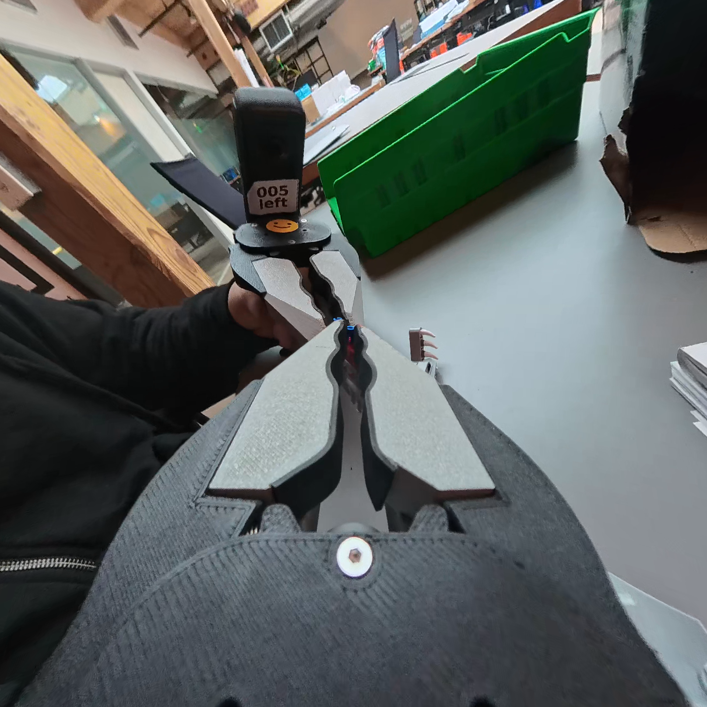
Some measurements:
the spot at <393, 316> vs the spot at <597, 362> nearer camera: spot at <597, 362>
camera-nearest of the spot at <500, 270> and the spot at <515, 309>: spot at <515, 309>
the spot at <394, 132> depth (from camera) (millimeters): 461
